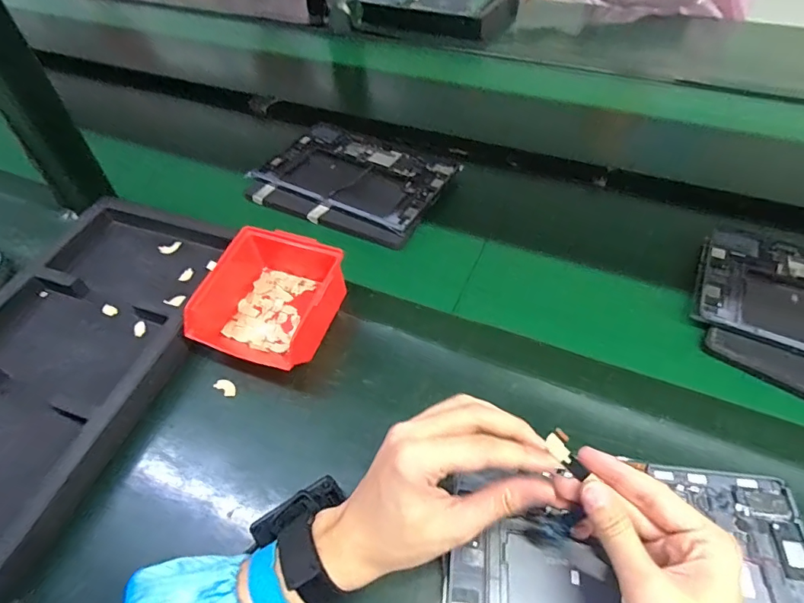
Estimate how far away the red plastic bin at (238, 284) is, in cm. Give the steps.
Edges: (208, 273), (332, 321)
Actual size ≈ 14.3 cm
Apparent size = sqrt((332 - 208)^2 + (321 - 273)^2) = 133 px
Focal length ≈ 470 px
Distance = focal length * actual size / apparent size = 470 * 14.3 / 133 = 50.5 cm
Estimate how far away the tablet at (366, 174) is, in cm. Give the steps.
Edges: (249, 172), (418, 221)
Actual size ≈ 25.6 cm
Apparent size = sqrt((418 - 249)^2 + (221 - 172)^2) = 176 px
Distance = focal length * actual size / apparent size = 470 * 25.6 / 176 = 68.4 cm
